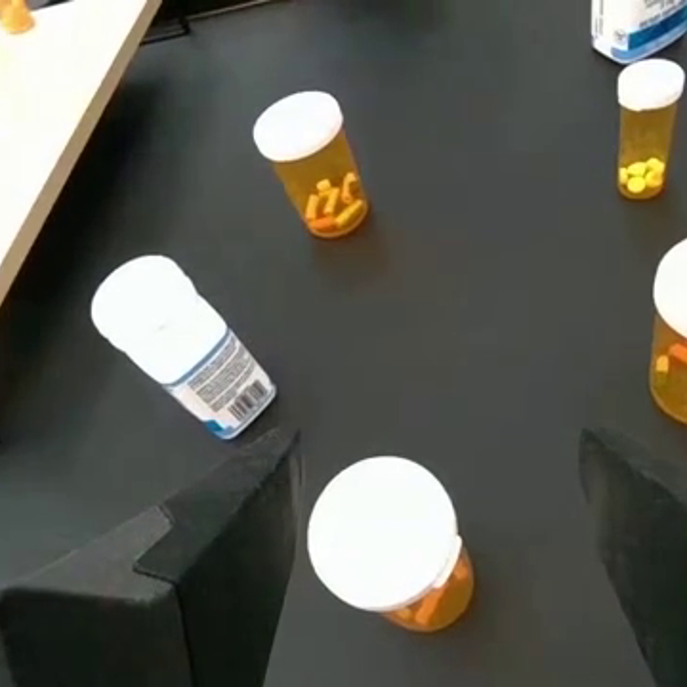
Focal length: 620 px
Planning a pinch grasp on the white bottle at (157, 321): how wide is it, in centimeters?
I'd estimate 3.7cm.
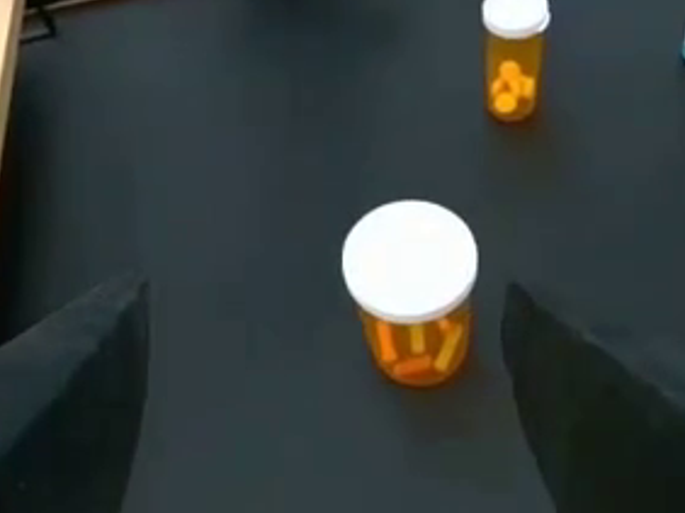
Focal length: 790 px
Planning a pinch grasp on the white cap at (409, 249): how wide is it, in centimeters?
I'd estimate 4.4cm.
